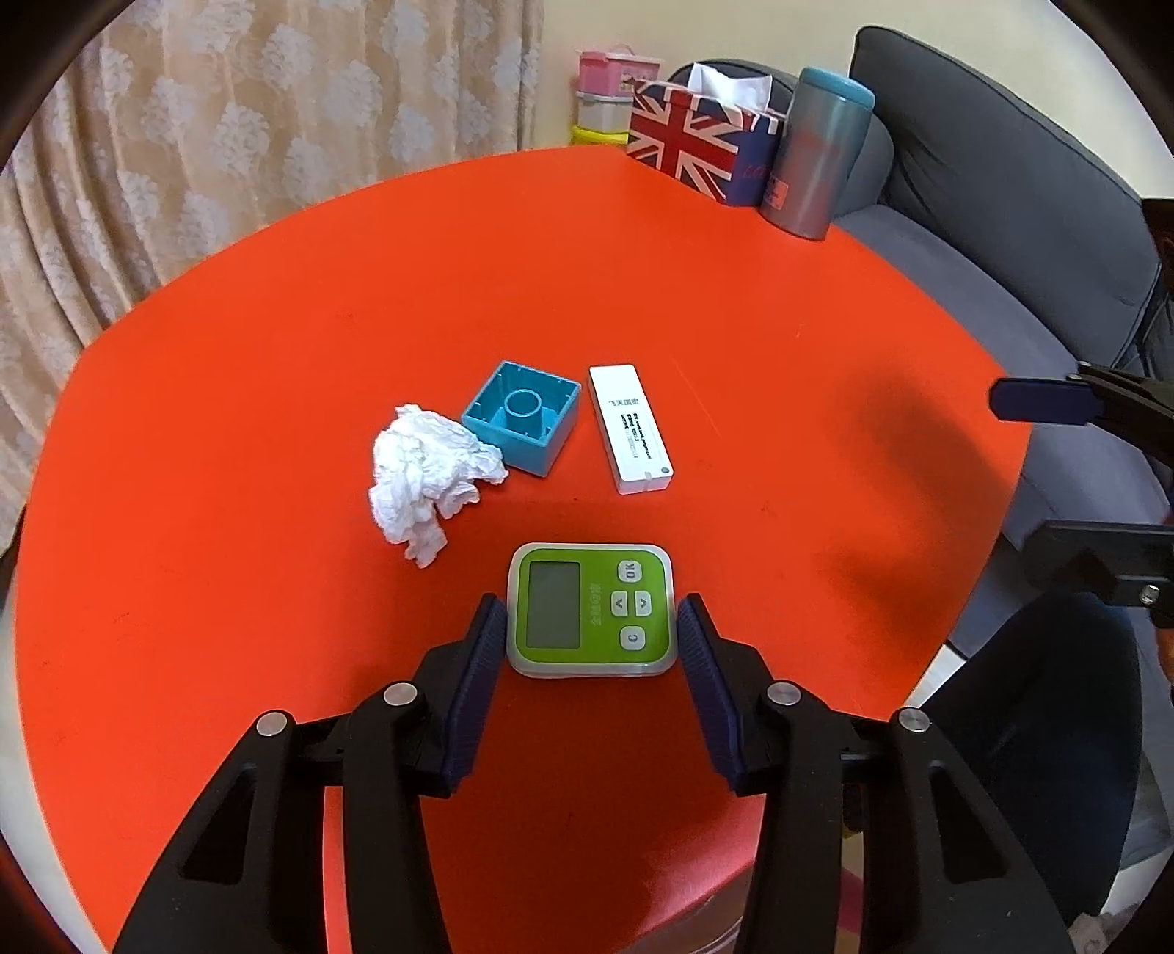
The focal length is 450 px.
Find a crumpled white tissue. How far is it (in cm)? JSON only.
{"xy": [425, 478], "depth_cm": 12.8}
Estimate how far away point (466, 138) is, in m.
0.896
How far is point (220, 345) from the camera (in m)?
0.192
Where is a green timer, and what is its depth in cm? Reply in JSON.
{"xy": [591, 618], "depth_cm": 12.0}
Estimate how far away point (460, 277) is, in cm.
22.9
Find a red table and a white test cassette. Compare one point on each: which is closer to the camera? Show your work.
Red table: pixel (293, 309), depth ≈ 21.0 cm
White test cassette: pixel (629, 437), depth ≈ 16.4 cm
Comparison: 16.4 < 21.0
Closer: white test cassette
